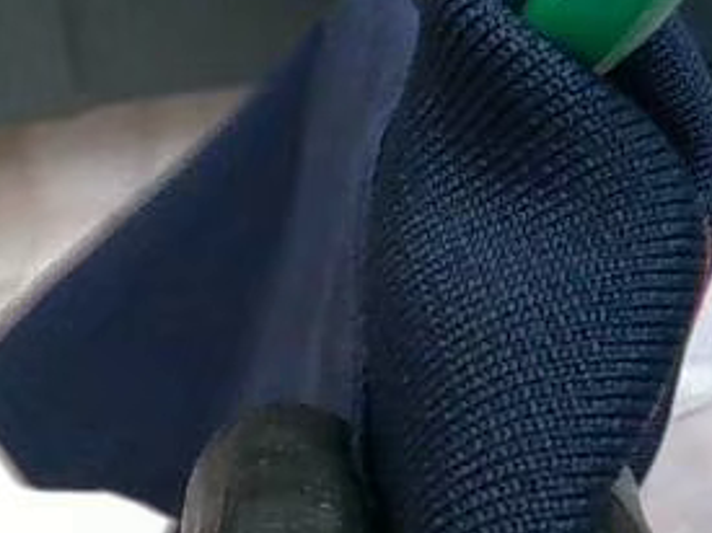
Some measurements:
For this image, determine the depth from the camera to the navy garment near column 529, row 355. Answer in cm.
Around 6.3 cm.

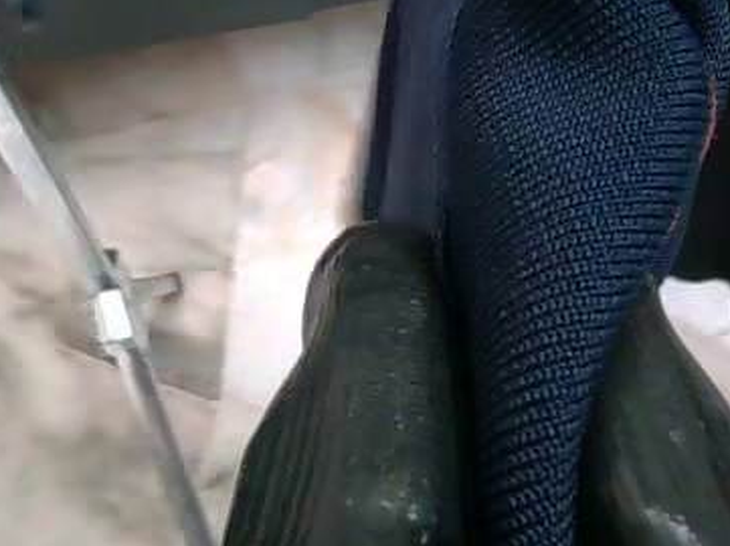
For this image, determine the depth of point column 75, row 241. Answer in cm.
Around 48.8 cm.

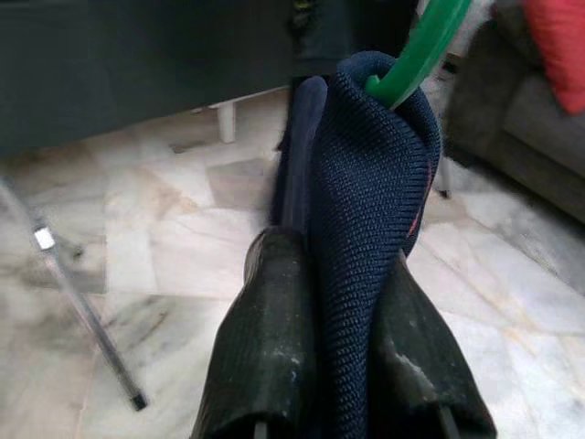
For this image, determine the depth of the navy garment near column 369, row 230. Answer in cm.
Around 6.2 cm.

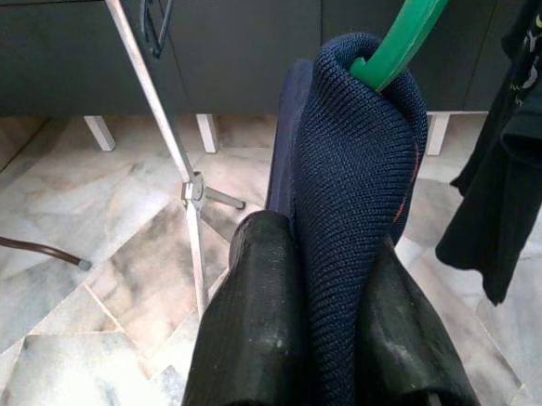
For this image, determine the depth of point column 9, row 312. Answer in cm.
Around 92.9 cm.

